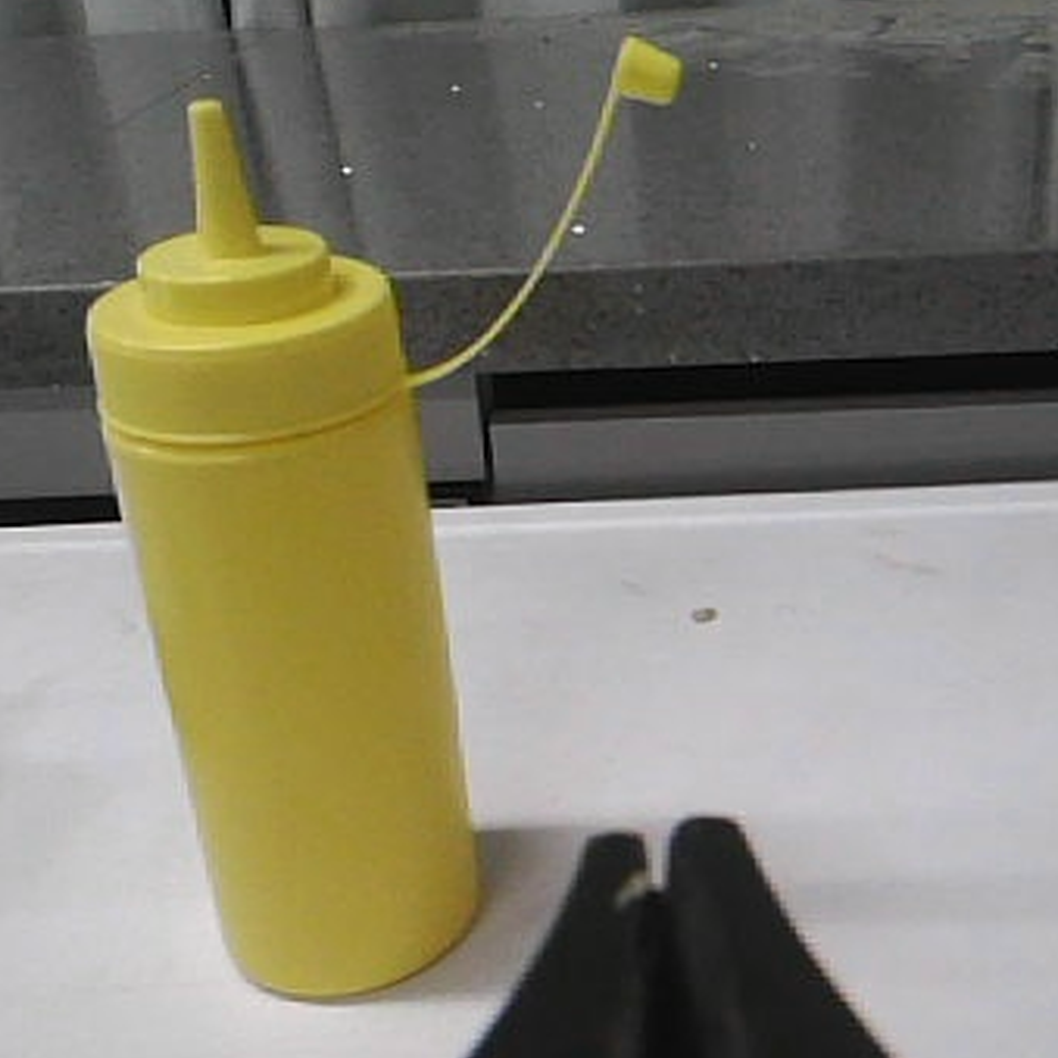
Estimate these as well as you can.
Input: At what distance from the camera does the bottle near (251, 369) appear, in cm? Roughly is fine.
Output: Its depth is about 29 cm.
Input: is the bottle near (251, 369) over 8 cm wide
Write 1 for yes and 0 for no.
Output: 0
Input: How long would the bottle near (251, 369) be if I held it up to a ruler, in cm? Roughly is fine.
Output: Maybe 20 cm.
